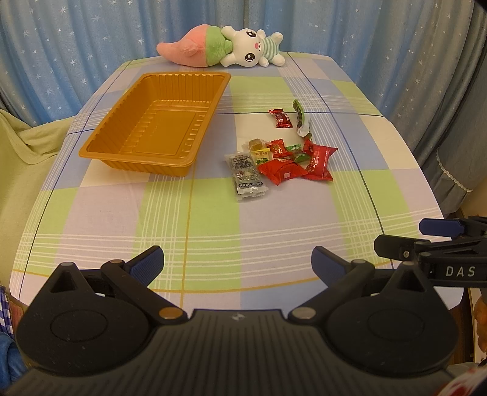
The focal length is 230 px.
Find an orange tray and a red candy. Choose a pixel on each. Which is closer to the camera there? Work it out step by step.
Orange tray: pixel (152, 131), depth ≈ 42.7 cm
Red candy: pixel (279, 169), depth ≈ 33.4 cm
Comparison: 33.4 < 42.7
Answer: red candy
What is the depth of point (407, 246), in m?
0.133
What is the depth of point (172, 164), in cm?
28.9
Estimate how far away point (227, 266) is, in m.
0.276
